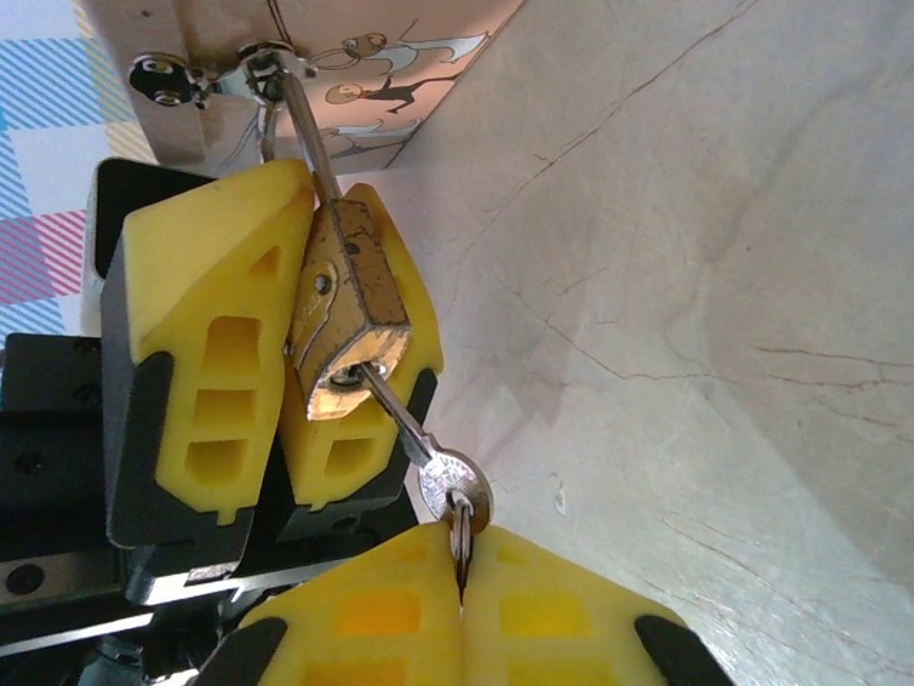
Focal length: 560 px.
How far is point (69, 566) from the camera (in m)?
0.116
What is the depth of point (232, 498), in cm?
10.9
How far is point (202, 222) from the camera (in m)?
0.096
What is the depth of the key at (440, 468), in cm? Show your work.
Physical span ~ 3.3 cm
Opposite edges: (371, 364), (481, 529)
Span in pixels = sqrt((481 - 371)**2 + (529 - 364)**2) = 198 px
Distance from the camera = focal length * physical span / span in pixels = 560 * 3.3 / 198 = 9.3 cm
